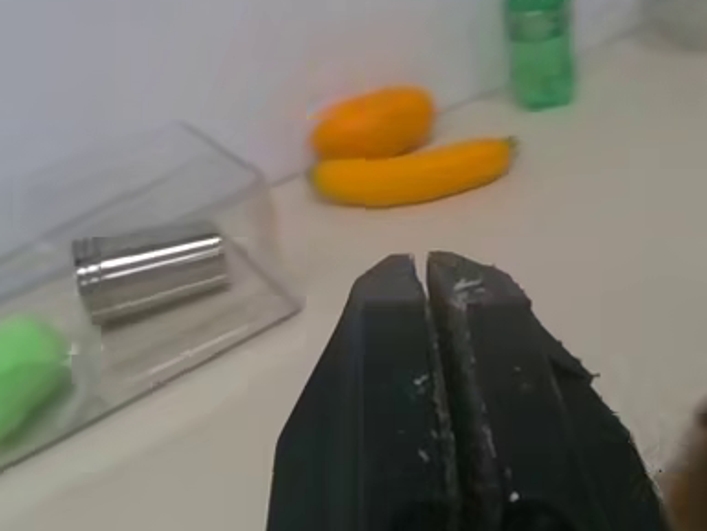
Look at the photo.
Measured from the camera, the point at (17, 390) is 41 centimeters away.
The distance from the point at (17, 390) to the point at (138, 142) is 23 centimeters.
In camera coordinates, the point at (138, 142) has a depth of 57 centimeters.
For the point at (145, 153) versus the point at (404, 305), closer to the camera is the point at (404, 305).
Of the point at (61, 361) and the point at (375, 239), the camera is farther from the point at (375, 239).
